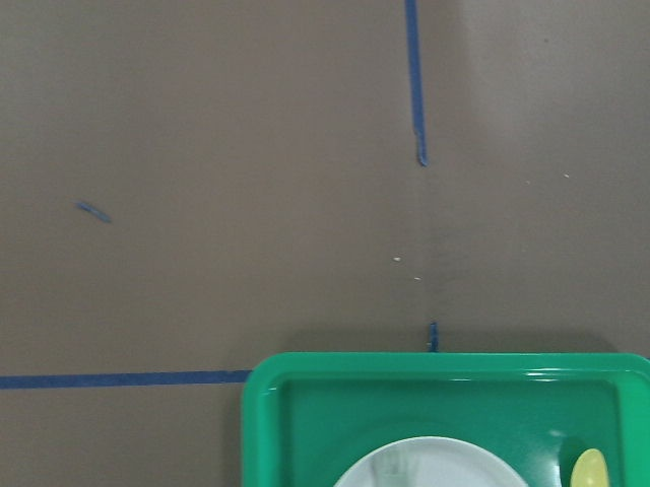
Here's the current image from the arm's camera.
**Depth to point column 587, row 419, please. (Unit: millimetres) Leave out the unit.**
388

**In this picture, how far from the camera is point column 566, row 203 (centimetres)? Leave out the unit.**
40.6

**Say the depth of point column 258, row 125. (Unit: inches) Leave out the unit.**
15.8

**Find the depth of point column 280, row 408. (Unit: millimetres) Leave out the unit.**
378

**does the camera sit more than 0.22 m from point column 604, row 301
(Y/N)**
Y

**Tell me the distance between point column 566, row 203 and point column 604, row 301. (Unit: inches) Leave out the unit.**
3.5

